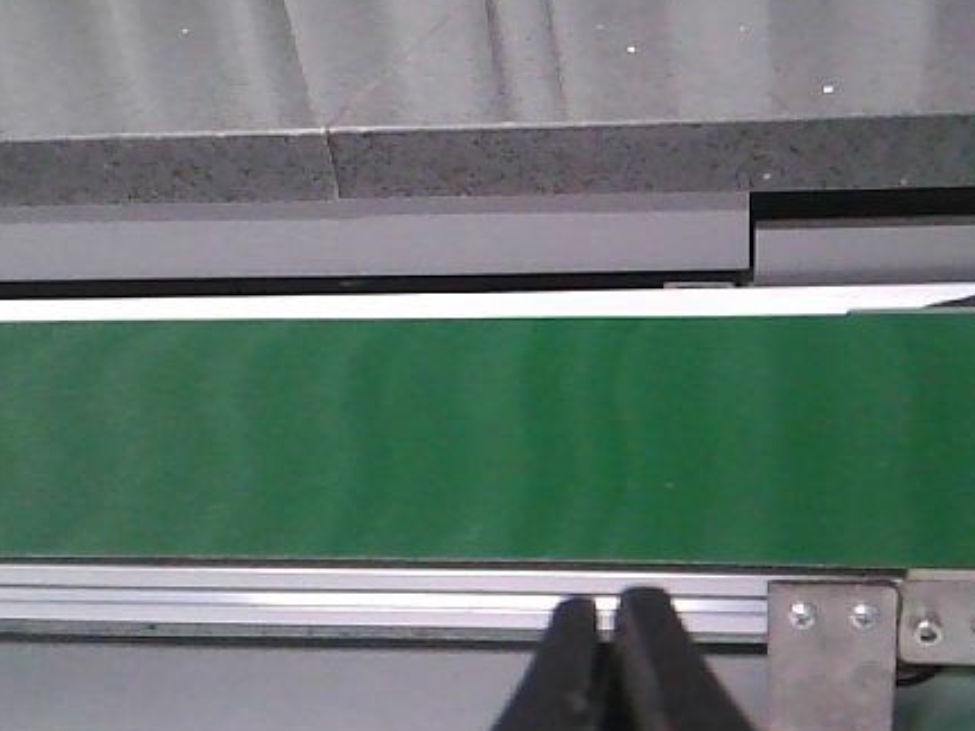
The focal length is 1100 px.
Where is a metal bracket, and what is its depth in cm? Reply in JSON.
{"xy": [831, 626], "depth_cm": 28.7}
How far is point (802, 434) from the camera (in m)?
0.342
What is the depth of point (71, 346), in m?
0.430
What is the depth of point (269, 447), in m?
0.357
